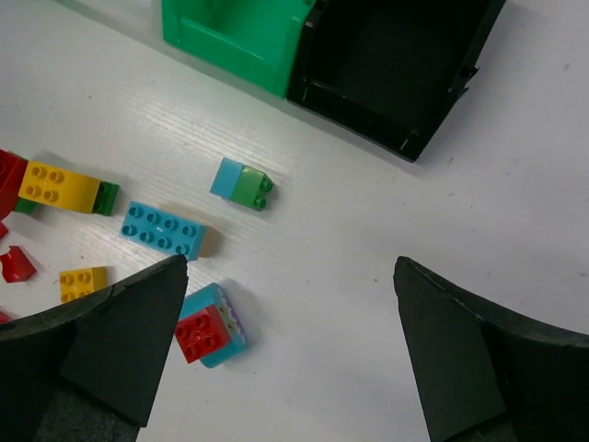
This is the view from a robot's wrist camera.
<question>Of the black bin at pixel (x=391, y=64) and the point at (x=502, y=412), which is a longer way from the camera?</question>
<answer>black bin at pixel (x=391, y=64)</answer>
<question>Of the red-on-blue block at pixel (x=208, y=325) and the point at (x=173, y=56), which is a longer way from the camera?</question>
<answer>point at (x=173, y=56)</answer>
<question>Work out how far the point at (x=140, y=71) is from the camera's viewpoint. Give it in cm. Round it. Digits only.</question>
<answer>35</answer>
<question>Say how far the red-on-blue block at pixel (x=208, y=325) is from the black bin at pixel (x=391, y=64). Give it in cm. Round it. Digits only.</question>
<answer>27</answer>
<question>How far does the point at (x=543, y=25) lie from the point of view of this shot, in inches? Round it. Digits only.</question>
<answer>13</answer>
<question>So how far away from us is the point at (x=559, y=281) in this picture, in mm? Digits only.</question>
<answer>304</answer>
